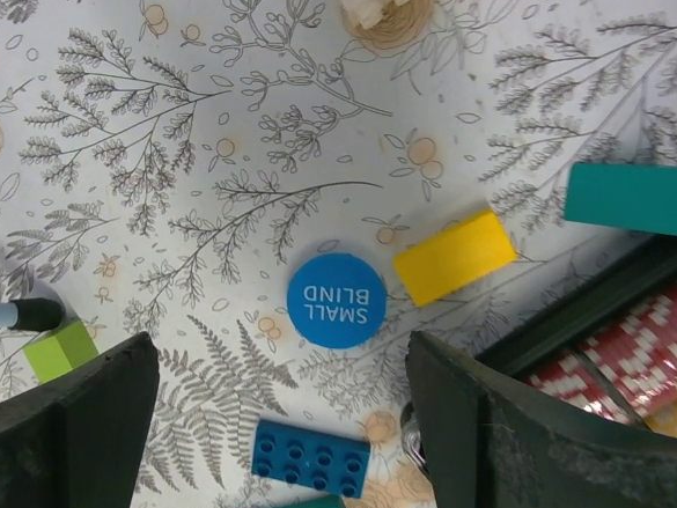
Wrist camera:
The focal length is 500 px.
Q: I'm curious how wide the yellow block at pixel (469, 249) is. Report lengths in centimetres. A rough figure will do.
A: about 3 cm
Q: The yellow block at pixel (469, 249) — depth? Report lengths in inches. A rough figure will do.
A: about 9 in
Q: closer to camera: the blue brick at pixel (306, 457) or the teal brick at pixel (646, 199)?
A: the teal brick
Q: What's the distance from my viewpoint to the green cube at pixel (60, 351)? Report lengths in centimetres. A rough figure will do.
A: about 27 cm
